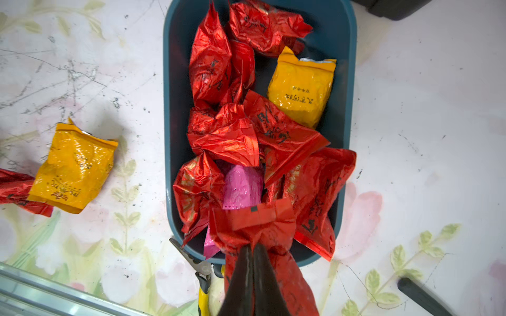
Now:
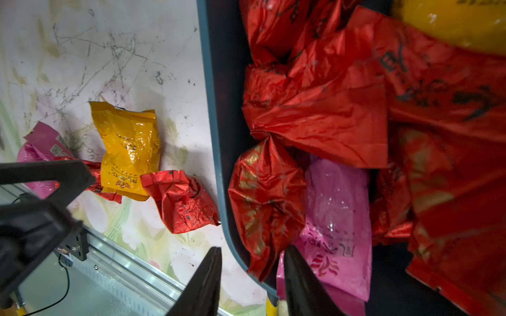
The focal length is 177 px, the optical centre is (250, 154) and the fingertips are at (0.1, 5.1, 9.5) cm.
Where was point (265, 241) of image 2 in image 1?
[195, 211]
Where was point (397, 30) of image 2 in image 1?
[266, 103]
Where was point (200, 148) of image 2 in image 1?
[148, 162]
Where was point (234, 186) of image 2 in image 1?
[178, 183]
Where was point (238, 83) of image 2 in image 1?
[185, 118]
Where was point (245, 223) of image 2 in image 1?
[183, 205]
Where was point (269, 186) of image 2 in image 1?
[201, 184]
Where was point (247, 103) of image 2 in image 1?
[190, 131]
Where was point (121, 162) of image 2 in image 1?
[68, 176]
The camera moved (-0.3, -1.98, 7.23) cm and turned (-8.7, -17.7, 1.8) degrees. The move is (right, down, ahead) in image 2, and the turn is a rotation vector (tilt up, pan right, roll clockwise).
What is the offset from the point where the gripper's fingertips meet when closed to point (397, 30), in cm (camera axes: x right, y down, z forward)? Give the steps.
Match in image 1: (266, 103)
Lens distortion: small
Without the rotation = (266, 103) rotated by (8.7, 17.7, -1.8) degrees = (325, 65)
Parallax in x = 325 - 397 = -72 px
Pixels from centre = 325 - 250 = 75 px
Depth = (focal length · move right - pixels from centre · move ahead) / parallax = (177 · (-0.3) - 75 · 7.23) / (-72) = (-53.1 - 542.25) / (-72) = -595.35 / (-72) = 8.3 cm
Right of the camera ≈ 6.9 cm
Down from the camera ≈ -5.4 cm
From the fingertips = (right, down, depth) - fingertips = (6.9, -5.4, 8.3) - (0.1, 5.1, 9.5) = (6.8, -10.5, -1.2) cm
Would the fingertips close on that exact spot? no
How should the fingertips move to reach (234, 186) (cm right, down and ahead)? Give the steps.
Match in image 1: (178, 183)
Lens distortion: small
Without the rotation = (178, 183) rotated by (8.7, 17.7, -1.8) degrees = (237, 156)
Parallax in y = 156 - 186 = -30 px
Pixels from centre = 156 - 154 = 2 px
Depth = (focal length · move down - pixels from centre · move ahead) / parallax = (177 · (-1.98) - 2 · 7.23) / (-30) = (-350.46 - 14.46) / (-30) = -364.92 / (-30) = 12.2 cm
Right of the camera ≈ -1.1 cm
Down from the camera ≈ 2.0 cm
From the fingertips = (right, down, depth) - fingertips = (-1.1, 2.0, 12.2) - (0.1, 5.1, 9.5) = (-1.2, -3.1, 2.7) cm
Would the fingertips close on that exact spot? no
